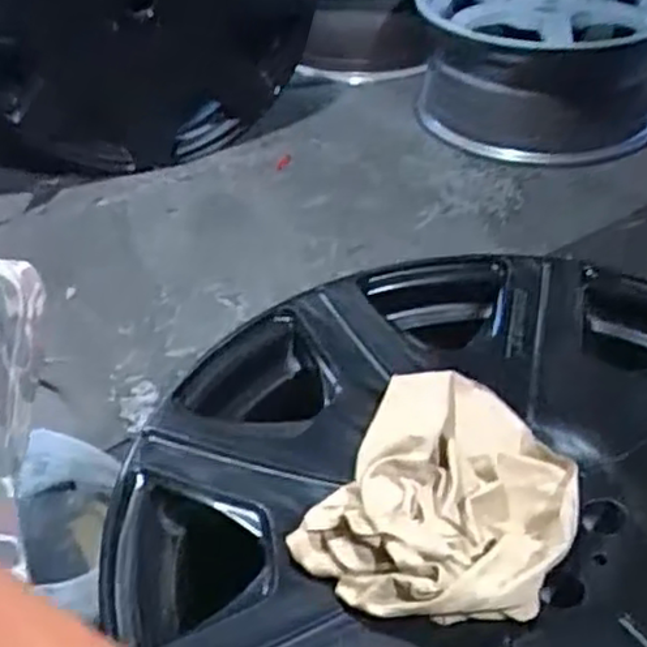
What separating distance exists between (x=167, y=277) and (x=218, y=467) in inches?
26.59

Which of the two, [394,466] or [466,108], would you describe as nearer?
[394,466]

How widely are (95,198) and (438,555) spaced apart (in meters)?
1.031

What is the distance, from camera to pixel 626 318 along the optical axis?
2.426 feet

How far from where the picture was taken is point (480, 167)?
1413 millimetres

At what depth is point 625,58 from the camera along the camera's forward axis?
1359 mm

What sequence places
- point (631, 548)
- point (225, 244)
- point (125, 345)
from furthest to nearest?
point (225, 244), point (125, 345), point (631, 548)

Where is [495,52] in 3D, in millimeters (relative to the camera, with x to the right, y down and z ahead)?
(273, -430, 1344)

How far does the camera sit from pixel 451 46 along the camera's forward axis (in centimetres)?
139.7

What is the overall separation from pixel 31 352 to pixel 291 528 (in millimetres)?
199

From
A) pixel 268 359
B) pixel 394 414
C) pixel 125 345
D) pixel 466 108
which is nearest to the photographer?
pixel 394 414

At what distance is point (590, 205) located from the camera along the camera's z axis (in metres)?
1.331

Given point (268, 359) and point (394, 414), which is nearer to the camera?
point (394, 414)

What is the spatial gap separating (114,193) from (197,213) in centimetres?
15.1

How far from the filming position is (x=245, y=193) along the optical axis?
4.714 ft

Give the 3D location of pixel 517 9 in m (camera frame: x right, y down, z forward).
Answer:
(0.349, -0.565, 1.518)

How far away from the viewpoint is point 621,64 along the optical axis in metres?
1.367

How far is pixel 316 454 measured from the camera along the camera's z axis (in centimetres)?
62.6

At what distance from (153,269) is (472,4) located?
0.737 m

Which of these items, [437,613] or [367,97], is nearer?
[437,613]

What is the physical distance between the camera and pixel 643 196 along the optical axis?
1.310 m

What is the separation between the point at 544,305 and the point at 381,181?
0.705m

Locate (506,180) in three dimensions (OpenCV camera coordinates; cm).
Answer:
(29.9, -23.3, 138.6)
